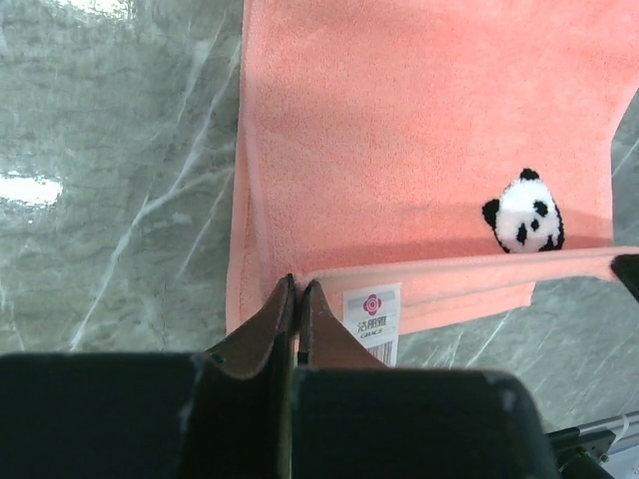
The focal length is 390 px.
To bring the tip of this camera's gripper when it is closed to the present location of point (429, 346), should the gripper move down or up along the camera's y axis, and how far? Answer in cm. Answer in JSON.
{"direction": "down", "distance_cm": 6.3}

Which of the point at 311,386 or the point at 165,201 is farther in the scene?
the point at 165,201

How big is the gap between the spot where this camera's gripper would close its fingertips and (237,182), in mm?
69

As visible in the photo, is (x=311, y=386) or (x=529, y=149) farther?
(x=529, y=149)

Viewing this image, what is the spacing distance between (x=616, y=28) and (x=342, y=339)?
0.917 feet

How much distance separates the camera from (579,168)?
0.863 ft

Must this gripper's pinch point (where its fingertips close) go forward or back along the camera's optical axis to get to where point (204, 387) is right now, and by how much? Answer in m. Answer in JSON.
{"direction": "back", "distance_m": 0.110}

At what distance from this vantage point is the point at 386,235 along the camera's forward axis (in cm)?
21.4

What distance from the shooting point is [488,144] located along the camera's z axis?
0.750 ft

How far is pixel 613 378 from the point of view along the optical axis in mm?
471

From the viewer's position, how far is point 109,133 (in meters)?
0.159

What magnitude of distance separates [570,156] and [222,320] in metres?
0.247

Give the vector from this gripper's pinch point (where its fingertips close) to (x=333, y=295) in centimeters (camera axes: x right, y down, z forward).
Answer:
(1.2, 0.5, 1.4)

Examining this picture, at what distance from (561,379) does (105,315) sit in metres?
0.444

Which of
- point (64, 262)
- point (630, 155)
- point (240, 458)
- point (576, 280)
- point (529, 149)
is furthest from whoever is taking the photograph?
point (576, 280)

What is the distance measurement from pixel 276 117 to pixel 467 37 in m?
0.112

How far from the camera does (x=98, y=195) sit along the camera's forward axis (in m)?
0.166

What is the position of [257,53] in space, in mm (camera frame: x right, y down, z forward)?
(-26, -82, 168)

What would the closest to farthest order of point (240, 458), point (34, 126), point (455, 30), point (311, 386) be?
point (311, 386)
point (240, 458)
point (34, 126)
point (455, 30)

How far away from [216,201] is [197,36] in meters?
0.071

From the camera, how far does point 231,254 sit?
20.1 centimetres

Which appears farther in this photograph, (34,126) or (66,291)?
(66,291)

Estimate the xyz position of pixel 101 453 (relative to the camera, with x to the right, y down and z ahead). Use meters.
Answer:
(-0.016, 0.016, 0.029)

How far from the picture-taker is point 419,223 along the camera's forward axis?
22.1cm

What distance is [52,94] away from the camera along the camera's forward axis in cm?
14.6

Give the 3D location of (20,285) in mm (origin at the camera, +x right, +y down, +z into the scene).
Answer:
(-129, 19, 167)

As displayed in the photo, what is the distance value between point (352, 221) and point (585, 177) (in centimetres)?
18.0
